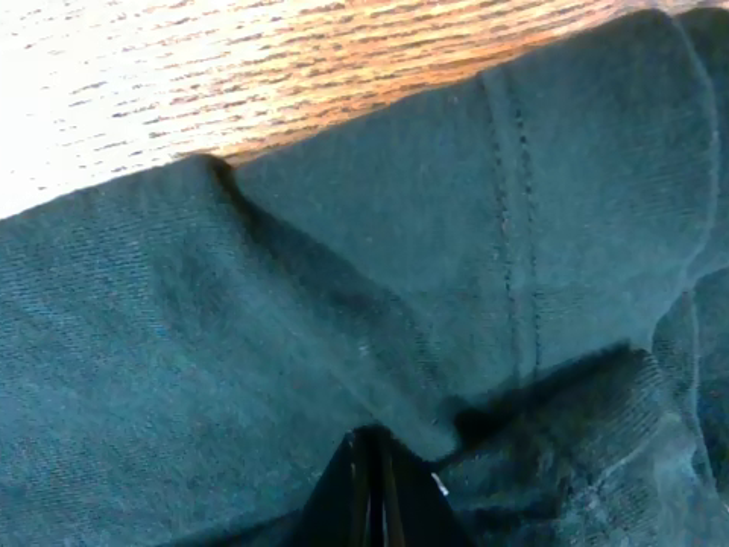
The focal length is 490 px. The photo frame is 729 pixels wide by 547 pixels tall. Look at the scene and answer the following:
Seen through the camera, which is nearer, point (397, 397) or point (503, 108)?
point (503, 108)

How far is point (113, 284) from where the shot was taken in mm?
75

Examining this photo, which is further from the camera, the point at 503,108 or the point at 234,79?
the point at 234,79

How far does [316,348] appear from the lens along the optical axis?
0.079 m

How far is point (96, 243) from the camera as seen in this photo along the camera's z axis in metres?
0.073

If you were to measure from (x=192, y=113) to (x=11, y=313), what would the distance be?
0.042 metres

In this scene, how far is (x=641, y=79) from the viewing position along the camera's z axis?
0.059m

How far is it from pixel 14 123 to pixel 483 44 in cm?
7.9

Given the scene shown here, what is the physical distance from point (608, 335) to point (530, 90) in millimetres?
40

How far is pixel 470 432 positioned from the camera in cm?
8.5

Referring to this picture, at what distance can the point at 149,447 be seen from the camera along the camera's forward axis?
9.0 centimetres

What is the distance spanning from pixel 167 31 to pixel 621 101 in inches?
2.72

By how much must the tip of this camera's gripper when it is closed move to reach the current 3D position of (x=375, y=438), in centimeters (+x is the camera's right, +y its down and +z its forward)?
(-0.2, -0.6, -0.9)

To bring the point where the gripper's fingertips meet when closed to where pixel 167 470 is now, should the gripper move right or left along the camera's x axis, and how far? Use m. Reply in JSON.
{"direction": "left", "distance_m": 0.040}

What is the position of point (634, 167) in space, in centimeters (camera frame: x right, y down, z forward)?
(3.5, -1.4, 6.1)

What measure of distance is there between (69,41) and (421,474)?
0.088 meters

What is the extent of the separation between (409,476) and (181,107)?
69mm

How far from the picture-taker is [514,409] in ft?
0.273

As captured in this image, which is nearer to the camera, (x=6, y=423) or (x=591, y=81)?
(x=591, y=81)

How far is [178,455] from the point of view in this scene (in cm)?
9.1

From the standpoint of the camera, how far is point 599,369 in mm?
79

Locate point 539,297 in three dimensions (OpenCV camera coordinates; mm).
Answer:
(26, 3, 72)

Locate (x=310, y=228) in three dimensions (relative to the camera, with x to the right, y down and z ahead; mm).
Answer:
(-8, -7, 73)

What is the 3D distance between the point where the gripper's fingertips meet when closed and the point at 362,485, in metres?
0.026
